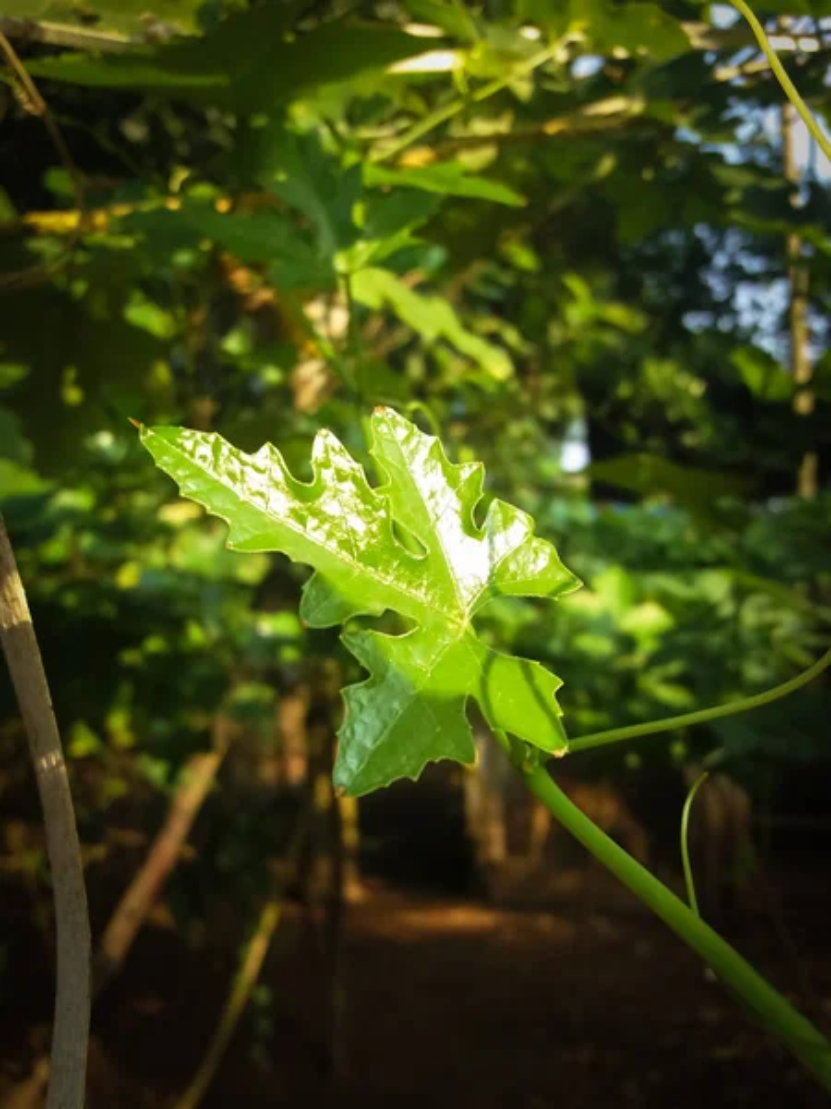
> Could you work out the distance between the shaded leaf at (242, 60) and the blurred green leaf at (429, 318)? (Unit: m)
0.205 m
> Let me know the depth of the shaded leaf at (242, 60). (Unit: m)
0.574 m
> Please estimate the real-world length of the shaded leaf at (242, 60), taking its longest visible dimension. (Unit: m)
0.131 m
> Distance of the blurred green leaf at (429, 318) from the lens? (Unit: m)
0.758 m
